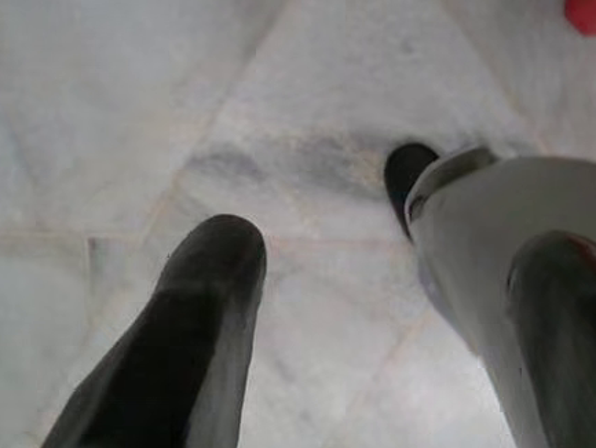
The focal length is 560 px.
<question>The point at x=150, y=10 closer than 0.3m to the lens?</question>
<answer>No</answer>
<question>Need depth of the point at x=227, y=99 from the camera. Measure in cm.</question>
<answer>Close to 60.8cm.</answer>
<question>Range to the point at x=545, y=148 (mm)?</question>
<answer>Around 568mm.</answer>
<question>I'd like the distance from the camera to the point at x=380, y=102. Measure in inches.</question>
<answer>About 23.0in.</answer>
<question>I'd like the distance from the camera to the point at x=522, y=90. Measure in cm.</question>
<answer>Maybe 56.2cm.</answer>
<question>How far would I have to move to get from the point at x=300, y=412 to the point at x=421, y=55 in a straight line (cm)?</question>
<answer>Roughly 42.4cm.</answer>
